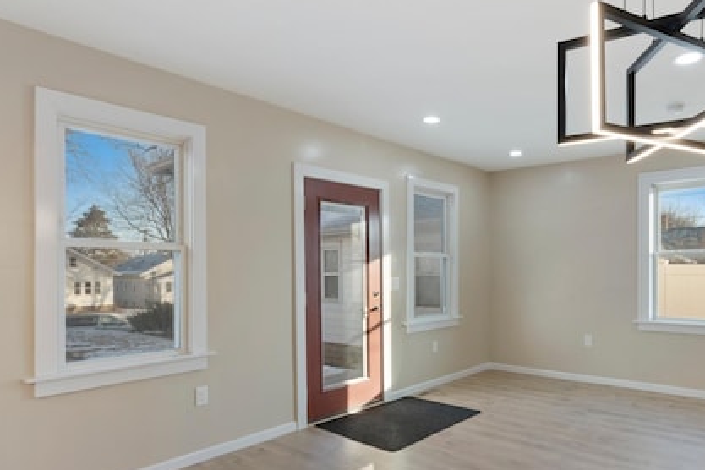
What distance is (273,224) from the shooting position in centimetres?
405

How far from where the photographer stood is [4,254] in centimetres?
288

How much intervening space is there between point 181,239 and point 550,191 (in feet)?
13.6

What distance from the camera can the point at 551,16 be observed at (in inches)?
97.9

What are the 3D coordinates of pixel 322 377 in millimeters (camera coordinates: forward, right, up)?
(4347, -243, -1256)

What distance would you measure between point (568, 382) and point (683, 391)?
3.88 feet

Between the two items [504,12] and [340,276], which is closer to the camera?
[504,12]

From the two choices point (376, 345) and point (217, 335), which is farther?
point (376, 345)

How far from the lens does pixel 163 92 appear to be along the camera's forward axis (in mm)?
3545

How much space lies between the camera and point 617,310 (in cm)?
507

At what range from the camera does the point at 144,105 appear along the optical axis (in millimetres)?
3449

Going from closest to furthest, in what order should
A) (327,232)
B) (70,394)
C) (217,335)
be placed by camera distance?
(70,394) → (217,335) → (327,232)

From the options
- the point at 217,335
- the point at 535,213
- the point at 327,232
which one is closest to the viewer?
the point at 217,335

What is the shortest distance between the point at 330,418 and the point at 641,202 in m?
3.86

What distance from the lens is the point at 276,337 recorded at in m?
4.01

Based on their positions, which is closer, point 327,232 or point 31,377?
point 31,377

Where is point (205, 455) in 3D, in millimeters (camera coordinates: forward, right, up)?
(3539, -998, -1543)

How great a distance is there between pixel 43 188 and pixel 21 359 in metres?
0.92

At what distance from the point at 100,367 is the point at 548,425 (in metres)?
3.29

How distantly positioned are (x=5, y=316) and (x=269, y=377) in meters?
1.72

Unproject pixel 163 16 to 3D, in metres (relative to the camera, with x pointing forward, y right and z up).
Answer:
(2.81, -0.93, 1.10)

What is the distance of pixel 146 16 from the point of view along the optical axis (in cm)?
283

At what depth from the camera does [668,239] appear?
484 centimetres
